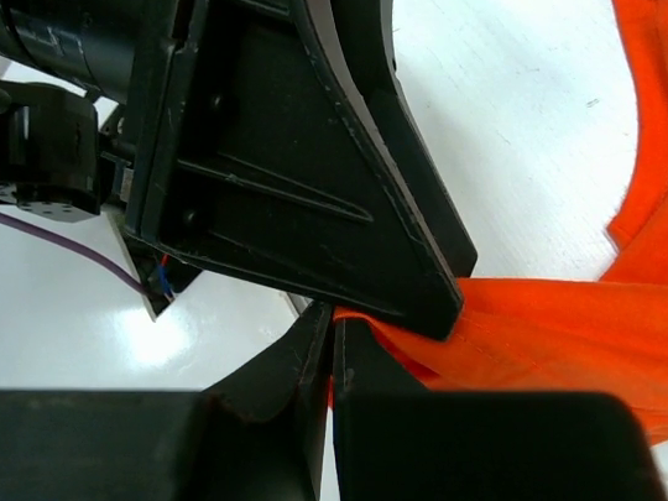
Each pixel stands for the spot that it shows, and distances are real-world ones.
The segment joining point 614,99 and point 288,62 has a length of twenty-two centimetres.
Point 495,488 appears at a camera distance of three centimetres.
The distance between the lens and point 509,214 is twenty-nine centimetres.
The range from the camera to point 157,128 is thirteen centimetres.
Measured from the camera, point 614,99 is twenty-six centimetres away.
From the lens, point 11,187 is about thirty-two centimetres away.
